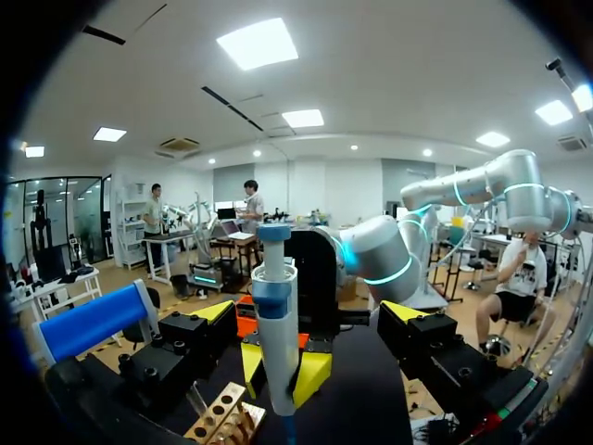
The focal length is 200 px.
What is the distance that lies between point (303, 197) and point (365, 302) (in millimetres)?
3624

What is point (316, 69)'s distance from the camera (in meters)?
1.540

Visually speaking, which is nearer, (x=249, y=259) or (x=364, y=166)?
(x=249, y=259)

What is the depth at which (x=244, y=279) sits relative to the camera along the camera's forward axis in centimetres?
296.4

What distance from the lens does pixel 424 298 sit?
1.983 m

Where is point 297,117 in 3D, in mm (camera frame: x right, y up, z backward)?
(-124, 1808, -2735)

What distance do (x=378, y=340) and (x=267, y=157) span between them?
5283mm

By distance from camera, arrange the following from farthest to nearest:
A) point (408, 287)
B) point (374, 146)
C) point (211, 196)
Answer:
point (211, 196) → point (374, 146) → point (408, 287)

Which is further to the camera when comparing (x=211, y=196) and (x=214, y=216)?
(x=211, y=196)

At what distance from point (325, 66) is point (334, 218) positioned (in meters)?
4.082

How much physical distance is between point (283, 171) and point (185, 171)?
2.986m

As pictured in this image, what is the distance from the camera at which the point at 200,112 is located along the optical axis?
7.190ft

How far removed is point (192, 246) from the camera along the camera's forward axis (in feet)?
16.378

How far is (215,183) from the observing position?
6001 millimetres

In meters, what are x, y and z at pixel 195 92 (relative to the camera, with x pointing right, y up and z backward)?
(-1.334, 1.683, -1.642)

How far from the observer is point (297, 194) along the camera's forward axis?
209.34 inches

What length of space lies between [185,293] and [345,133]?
3.852 metres

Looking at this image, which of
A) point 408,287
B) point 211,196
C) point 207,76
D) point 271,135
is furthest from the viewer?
point 211,196

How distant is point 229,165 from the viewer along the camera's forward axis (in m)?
5.589

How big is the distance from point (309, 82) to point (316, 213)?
2705 mm

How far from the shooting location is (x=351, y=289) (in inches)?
92.06

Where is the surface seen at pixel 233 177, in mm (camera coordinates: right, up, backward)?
(-2316, 1727, -5811)

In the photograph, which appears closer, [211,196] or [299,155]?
[299,155]
